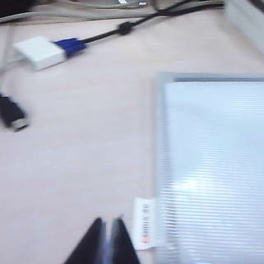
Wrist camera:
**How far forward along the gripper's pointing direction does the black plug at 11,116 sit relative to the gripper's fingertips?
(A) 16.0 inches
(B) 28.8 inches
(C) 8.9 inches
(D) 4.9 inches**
C

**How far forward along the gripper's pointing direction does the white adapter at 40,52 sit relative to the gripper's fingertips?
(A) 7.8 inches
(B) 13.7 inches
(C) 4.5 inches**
B

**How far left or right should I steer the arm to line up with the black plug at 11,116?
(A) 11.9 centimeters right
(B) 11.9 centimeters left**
B

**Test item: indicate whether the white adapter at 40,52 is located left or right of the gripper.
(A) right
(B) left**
B

